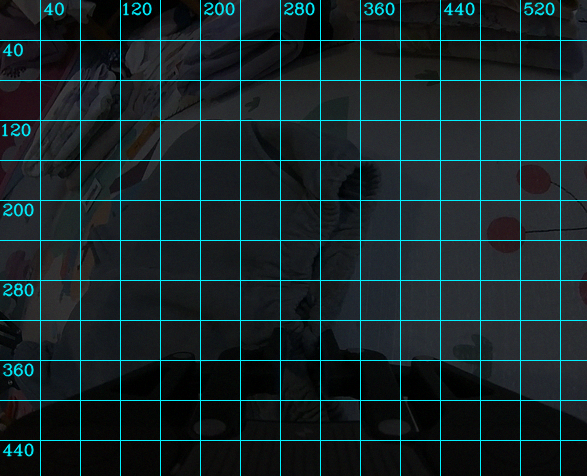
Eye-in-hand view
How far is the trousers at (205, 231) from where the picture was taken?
20.5 cm
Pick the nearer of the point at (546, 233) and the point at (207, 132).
The point at (546, 233)
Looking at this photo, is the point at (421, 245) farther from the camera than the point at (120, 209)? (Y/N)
N
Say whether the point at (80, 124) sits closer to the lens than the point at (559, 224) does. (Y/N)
N
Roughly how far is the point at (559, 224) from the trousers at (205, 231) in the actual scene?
22.2 cm
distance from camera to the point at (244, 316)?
16.2 cm
